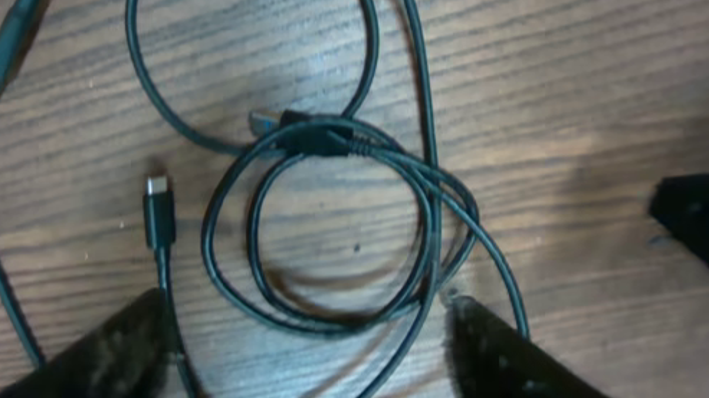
pointing at the small plug at x=3, y=56: required horizontal and vertical move
Answer: Left 11.3 cm; up 2.9 cm.
Determine the axial distance between the fingertips and the small plug at x=3, y=56.
Answer: 9.6 cm.
